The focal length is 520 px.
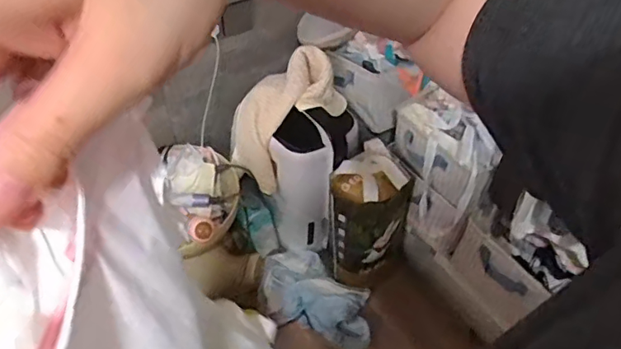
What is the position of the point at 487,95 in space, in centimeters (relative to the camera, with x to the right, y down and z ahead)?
(9.9, -4.5, 30.0)

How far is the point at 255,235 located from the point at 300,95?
0.496 meters

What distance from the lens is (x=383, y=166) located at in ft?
4.366

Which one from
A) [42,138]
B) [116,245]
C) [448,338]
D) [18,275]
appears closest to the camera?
[42,138]

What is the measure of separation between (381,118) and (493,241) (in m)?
0.416

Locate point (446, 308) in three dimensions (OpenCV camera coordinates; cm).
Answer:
(38.3, 37.9, 150.8)

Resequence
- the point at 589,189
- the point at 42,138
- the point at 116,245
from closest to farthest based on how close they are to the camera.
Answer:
the point at 42,138 < the point at 116,245 < the point at 589,189

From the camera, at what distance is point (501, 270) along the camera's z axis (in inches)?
47.58

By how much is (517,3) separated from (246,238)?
4.619 ft

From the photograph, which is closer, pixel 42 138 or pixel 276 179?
pixel 42 138

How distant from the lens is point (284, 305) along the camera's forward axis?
153.2 cm

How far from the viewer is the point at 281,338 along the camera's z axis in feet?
4.803

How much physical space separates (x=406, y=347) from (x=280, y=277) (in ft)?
1.325

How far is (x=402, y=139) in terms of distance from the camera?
1367mm

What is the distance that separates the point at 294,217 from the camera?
1.521m

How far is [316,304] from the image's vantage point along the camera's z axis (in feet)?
5.012

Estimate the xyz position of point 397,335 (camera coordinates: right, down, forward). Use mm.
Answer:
(241, 451, 1486)

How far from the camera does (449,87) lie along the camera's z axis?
343mm

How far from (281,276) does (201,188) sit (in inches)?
14.48

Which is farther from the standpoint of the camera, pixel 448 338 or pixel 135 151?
pixel 448 338

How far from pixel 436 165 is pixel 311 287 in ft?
1.861

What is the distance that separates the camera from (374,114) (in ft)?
4.594

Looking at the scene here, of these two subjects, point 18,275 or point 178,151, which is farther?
point 178,151
